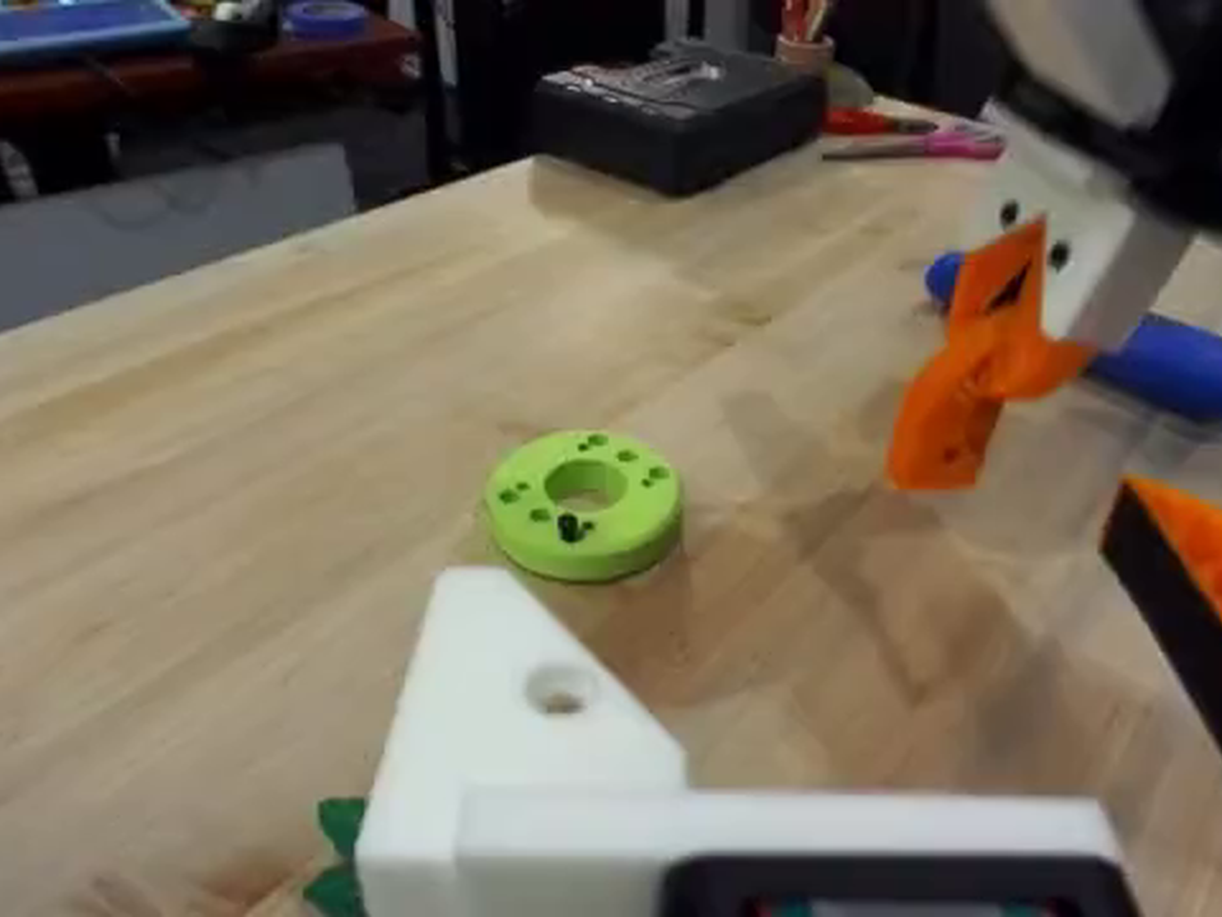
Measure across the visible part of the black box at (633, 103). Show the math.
True size ≈ 23.5 cm
Opposite edges: (538, 80), (797, 145)
Size in pixels = √((797 - 538)² + (145 - 80)²) = 267 px
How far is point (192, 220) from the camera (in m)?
1.433
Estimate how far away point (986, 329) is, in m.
0.373
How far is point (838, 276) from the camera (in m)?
0.655
